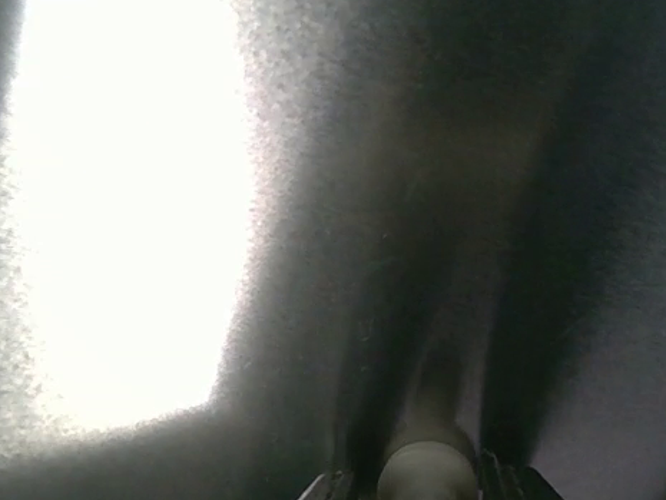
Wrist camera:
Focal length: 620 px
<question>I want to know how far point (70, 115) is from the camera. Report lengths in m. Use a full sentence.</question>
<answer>The estimated depth of point (70, 115) from the camera is 0.090 m.</answer>
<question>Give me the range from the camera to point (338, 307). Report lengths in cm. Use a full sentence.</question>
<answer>Measured from the camera, point (338, 307) is 9.1 cm away.</answer>
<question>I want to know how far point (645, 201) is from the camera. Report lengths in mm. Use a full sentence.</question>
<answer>The range from the camera to point (645, 201) is 79 mm.</answer>
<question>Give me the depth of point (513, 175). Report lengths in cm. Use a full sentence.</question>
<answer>Looking through the camera, point (513, 175) is about 8.1 cm away.</answer>
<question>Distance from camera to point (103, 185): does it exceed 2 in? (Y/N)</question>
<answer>Y</answer>
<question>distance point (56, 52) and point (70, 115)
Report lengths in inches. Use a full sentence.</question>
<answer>As the crow flies, point (56, 52) to point (70, 115) is 0.3 in.</answer>
